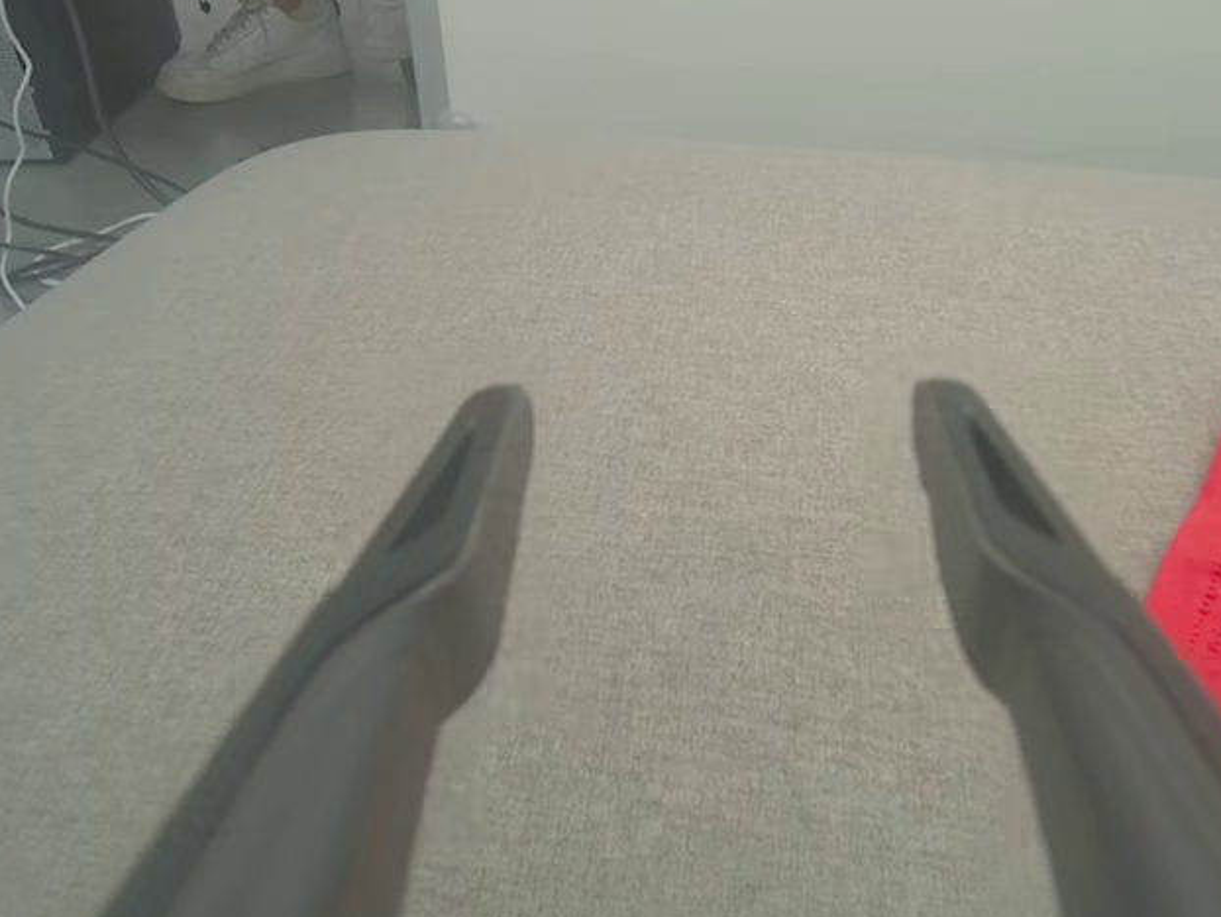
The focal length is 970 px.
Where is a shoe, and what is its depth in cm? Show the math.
Pixel: (271, 46)
Opposite edges: (171, 60), (340, 23)
Size in pixels = sqrt((340 - 171)^2 + (60 - 23)^2) = 173 px
Physical size ≈ 27.0 cm
Distance = focal length * physical size / size in pixels = 970 * 27.0 / 173 = 151.4 cm
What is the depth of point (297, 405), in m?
0.296
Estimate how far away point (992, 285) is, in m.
0.354
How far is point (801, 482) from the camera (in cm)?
26.5
